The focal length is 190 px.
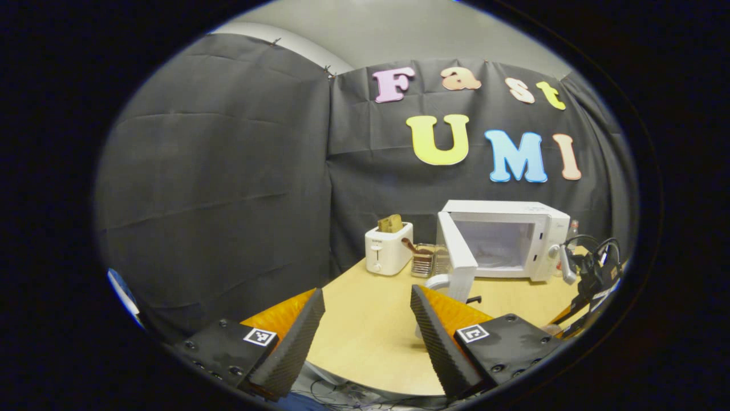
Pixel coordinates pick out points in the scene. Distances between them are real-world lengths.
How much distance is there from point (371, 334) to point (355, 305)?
0.451 feet

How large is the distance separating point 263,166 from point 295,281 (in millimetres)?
657

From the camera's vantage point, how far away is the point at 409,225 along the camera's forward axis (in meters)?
0.762

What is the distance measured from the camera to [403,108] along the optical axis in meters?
0.935

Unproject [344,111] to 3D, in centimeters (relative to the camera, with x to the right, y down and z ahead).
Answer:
(-13.9, -73.9, 105.6)

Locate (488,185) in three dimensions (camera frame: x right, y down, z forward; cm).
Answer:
(65.8, -13.9, 80.8)

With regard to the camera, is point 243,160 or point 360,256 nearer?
point 243,160

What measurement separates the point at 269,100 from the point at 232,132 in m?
0.281

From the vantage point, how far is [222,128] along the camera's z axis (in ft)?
1.521

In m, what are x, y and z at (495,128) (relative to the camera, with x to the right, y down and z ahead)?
(0.731, -0.515, 0.733)

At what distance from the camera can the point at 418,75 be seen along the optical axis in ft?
2.910

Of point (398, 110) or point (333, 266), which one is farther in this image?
point (333, 266)

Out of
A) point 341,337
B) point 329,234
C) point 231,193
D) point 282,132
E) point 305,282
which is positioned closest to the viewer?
point 341,337

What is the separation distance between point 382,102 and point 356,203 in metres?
0.765

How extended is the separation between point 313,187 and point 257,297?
2.321 feet

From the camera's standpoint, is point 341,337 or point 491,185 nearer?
point 341,337

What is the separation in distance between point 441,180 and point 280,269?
3.152 ft

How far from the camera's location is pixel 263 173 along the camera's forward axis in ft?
2.223

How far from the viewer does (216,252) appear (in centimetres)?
47.8

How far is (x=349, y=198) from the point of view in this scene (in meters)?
1.111

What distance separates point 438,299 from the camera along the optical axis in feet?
0.354

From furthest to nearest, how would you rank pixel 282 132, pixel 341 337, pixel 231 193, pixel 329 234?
pixel 329 234 > pixel 282 132 > pixel 231 193 > pixel 341 337

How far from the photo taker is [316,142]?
38.16 inches
